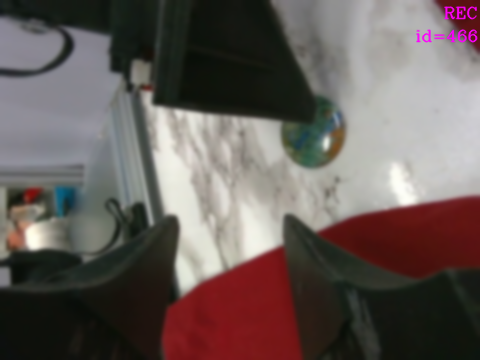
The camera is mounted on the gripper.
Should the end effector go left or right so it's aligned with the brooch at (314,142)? Right
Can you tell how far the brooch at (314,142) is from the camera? 17.5 centimeters
